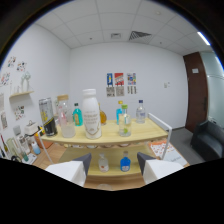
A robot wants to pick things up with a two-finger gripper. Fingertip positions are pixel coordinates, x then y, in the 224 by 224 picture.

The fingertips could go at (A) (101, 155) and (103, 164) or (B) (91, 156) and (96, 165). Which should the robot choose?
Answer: A

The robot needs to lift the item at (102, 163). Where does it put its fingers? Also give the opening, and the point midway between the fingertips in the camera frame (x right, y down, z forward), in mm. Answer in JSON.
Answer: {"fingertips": [[94, 161], [111, 157]], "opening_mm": 68, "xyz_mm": [-33, 178, 294]}

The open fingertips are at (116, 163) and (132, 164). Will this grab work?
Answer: No

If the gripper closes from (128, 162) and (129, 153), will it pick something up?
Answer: Yes

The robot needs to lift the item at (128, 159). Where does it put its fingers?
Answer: [[119, 158], [130, 159]]

